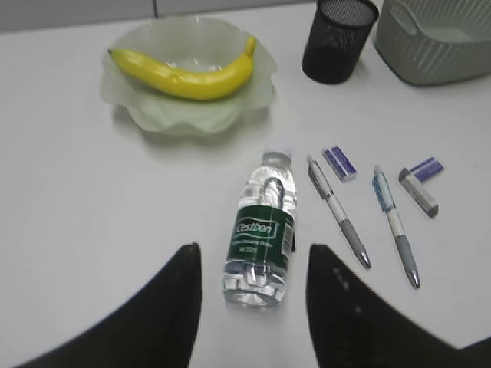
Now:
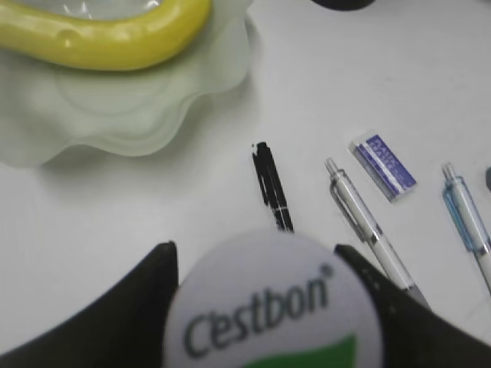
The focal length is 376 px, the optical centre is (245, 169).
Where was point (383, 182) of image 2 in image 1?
[338, 170]
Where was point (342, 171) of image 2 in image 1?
[315, 162]
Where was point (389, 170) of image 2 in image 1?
[342, 164]
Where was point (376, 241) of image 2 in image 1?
[329, 196]
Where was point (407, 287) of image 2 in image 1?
[344, 220]
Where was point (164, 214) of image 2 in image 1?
[213, 173]
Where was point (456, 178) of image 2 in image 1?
[379, 172]
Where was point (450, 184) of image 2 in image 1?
[376, 175]
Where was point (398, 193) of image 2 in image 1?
[345, 175]
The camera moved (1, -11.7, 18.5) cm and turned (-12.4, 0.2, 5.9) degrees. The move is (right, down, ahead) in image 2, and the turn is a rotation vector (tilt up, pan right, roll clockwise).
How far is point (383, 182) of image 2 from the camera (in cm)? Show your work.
Same point in image 1: (338, 170)
Lens distortion: small
Corrected for the turn = (338, 170) rotated by (12.4, -0.2, -5.9) degrees = (334, 78)
Parallax in y = 78 - 182 = -104 px
Pixels from centre = 78 - 169 = -91 px
Depth = (focal length * move down - pixels from centre * move ahead) / parallax = (376 * (-11.7) - (-91) * 18.5) / (-104) = (-4399.2 - (-1683.5)) / (-104) = -2715.7 / (-104) = 26.1 cm
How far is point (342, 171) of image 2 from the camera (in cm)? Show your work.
Same point in image 1: (315, 162)
Lens distortion: small
Corrected for the turn = (315, 162) rotated by (12.4, -0.2, -5.9) degrees = (310, 72)
Parallax in y = 72 - 171 = -99 px
Pixels from centre = 72 - 169 = -97 px
Depth = (focal length * move down - pixels from centre * move ahead) / parallax = (376 * (-11.7) - (-97) * 18.5) / (-99) = (-4399.2 - (-1794.5)) / (-99) = -2604.7 / (-99) = 26.3 cm
